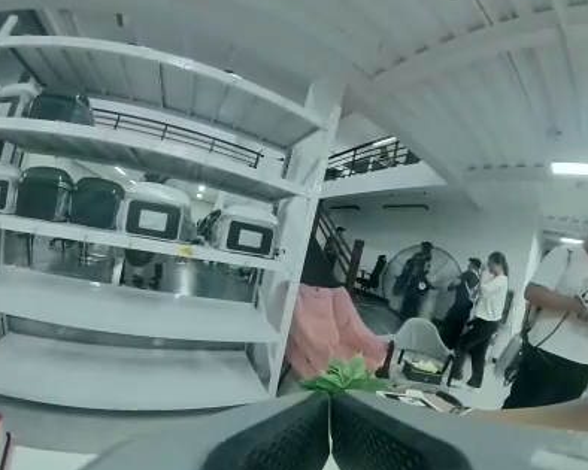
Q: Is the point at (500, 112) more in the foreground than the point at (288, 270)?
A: No
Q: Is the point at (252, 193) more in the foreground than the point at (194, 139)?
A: Yes
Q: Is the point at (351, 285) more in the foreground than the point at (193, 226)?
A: No
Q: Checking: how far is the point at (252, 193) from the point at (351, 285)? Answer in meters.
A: 3.59
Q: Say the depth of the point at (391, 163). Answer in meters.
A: 5.01
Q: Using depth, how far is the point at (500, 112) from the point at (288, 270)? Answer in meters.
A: 2.54
